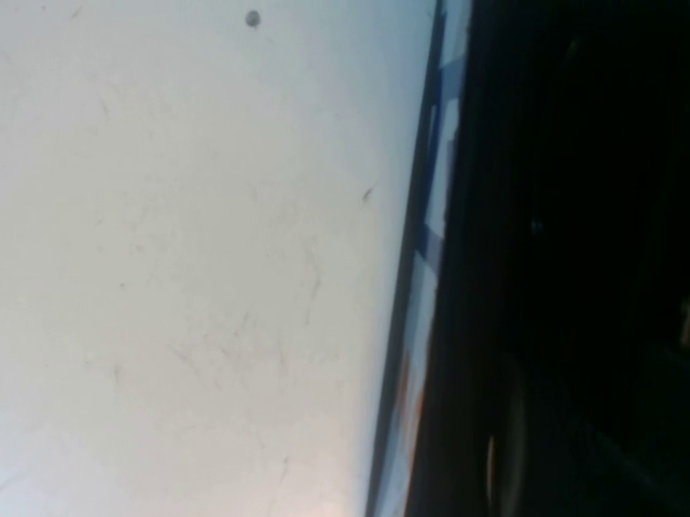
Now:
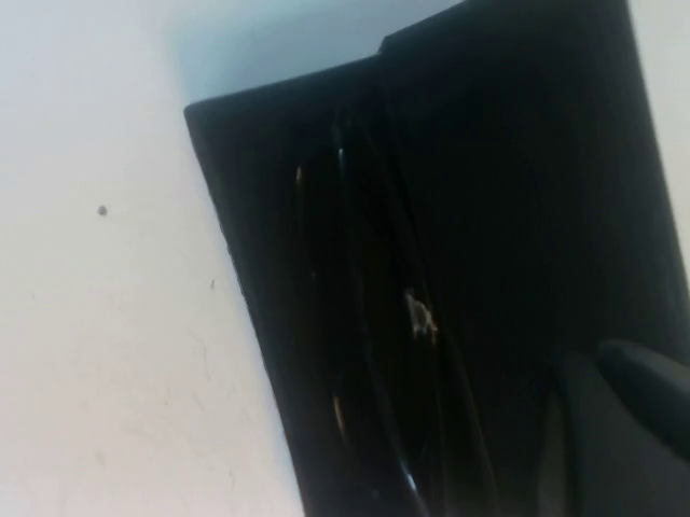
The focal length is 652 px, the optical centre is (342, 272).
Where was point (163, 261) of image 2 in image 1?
[311, 132]
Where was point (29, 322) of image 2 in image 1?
[85, 146]
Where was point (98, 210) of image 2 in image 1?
[248, 17]
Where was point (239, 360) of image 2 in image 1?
[361, 314]
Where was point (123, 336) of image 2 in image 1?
[213, 219]
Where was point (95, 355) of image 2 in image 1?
[163, 231]
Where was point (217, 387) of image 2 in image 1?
[315, 339]
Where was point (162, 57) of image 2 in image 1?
out of view
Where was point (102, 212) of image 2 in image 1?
[253, 22]
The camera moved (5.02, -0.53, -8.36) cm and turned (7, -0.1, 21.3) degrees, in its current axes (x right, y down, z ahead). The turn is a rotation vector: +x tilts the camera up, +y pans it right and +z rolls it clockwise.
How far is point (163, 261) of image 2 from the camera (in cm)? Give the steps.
Same point in image 1: (311, 132)
Lens distortion: small
With the camera's turn undone = (311, 132) rotated by (-7, 0.1, -21.3) degrees = (279, 232)
Parallax in x = 279 - 163 = 116 px
Pixels from centre = 279 - 342 = -63 px
Depth = (focal length * move right - pixels from centre * move ahead) / parallax = (652 * 5.02 - (-63) * (-8.36)) / 116 = (3273.04 - 526.68) / 116 = 2746.36 / 116 = 23.7 cm
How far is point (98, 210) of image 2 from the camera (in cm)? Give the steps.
Same point in image 1: (248, 17)
Lens distortion: small
With the camera's turn undone = (248, 17) rotated by (-7, 0.1, -21.3) degrees = (184, 152)
Parallax in x = 184 - 98 = 86 px
Pixels from centre = 184 - 342 = -158 px
Depth = (focal length * move right - pixels from centre * move ahead) / parallax = (652 * 5.02 - (-158) * (-8.36)) / 86 = (3273.04 - 1320.88) / 86 = 1952.16 / 86 = 22.7 cm
